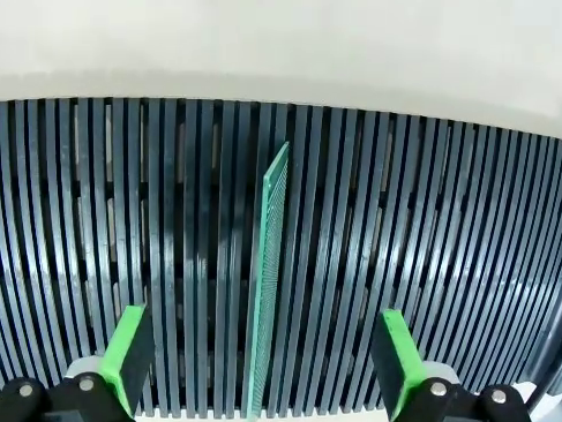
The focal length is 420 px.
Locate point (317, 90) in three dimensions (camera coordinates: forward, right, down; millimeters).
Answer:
(196, 18, -59)

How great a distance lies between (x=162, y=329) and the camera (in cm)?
19.9

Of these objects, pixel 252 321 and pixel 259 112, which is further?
pixel 252 321

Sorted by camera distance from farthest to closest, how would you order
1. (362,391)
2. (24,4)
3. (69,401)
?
(362,391) → (24,4) → (69,401)

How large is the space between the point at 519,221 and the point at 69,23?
0.26m

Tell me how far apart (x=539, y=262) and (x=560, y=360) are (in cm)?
8.3

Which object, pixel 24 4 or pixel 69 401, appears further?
pixel 24 4

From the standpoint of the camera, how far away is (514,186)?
0.20m

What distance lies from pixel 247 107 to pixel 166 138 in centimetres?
3.7

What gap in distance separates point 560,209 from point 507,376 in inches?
4.95

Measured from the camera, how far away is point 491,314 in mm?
230

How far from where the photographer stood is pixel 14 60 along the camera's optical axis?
0.17 m

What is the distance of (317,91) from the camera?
19.6 cm

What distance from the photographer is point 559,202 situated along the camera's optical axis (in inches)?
8.43

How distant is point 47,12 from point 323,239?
17.7cm

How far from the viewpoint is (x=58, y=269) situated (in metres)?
0.18

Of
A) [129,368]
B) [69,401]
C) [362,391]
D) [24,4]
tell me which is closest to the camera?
[69,401]

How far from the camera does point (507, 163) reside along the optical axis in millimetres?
201

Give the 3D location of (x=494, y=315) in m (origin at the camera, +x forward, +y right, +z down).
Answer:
(0.232, 0.136, 0.066)

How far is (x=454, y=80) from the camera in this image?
0.20 metres

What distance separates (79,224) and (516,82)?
252mm

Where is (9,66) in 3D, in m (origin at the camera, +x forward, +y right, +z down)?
(0.167, -0.136, -0.073)
